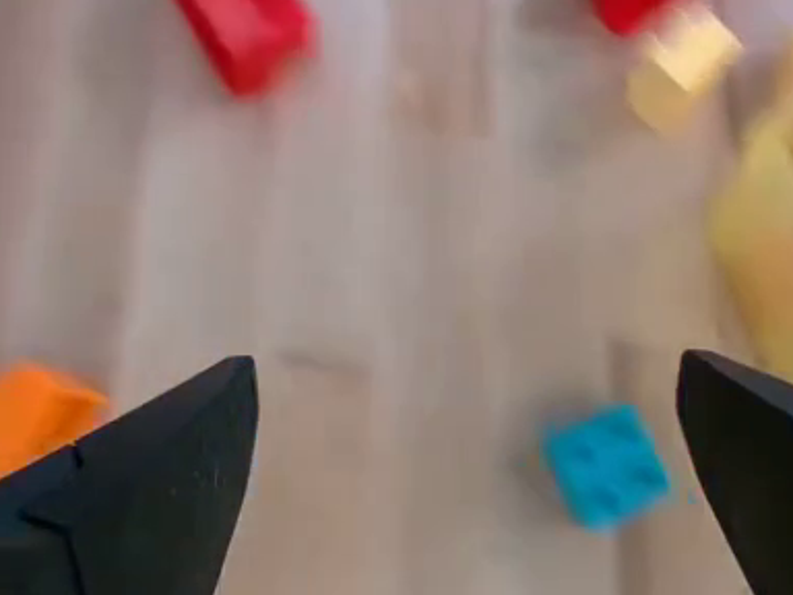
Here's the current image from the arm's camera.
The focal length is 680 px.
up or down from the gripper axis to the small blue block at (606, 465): down
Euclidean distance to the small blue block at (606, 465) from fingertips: 5.0 inches
